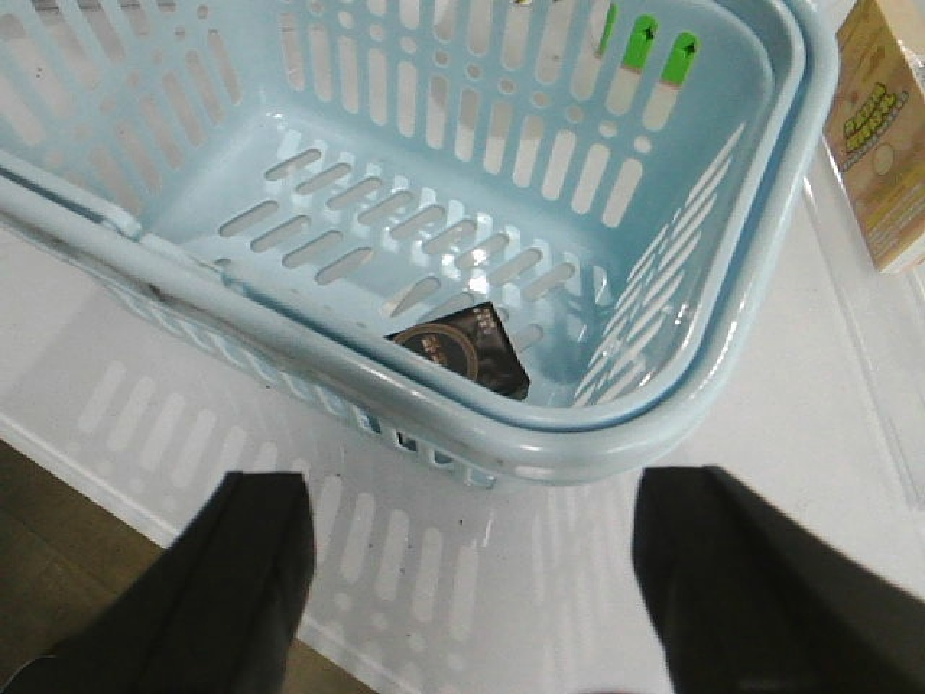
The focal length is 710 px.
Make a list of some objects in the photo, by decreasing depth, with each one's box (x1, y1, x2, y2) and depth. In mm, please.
1. light blue plastic basket: [0, 0, 835, 484], 436 mm
2. brown cardboard box: [825, 0, 925, 272], 431 mm
3. small black box: [389, 302, 529, 399], 367 mm

